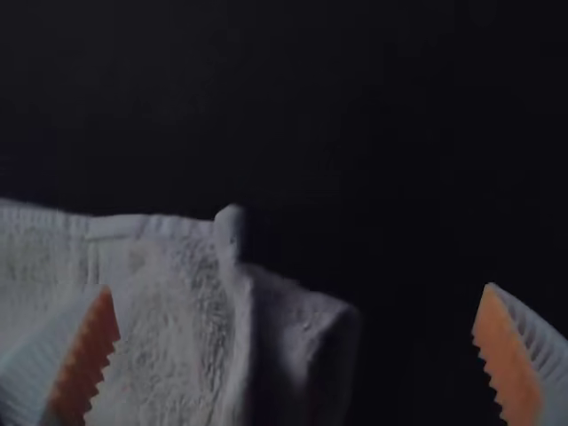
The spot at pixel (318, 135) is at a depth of 192 mm.
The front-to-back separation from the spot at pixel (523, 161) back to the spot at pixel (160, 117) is 49 mm.
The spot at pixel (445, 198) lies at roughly 173 mm from the camera.
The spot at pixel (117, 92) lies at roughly 227 mm from the camera.
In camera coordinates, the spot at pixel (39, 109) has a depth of 245 mm.
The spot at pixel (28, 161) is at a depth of 238 mm.
